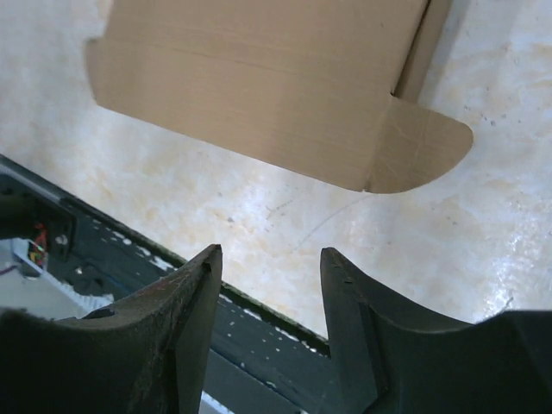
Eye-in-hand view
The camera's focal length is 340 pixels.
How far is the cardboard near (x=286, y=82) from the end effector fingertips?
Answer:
12.2 centimetres
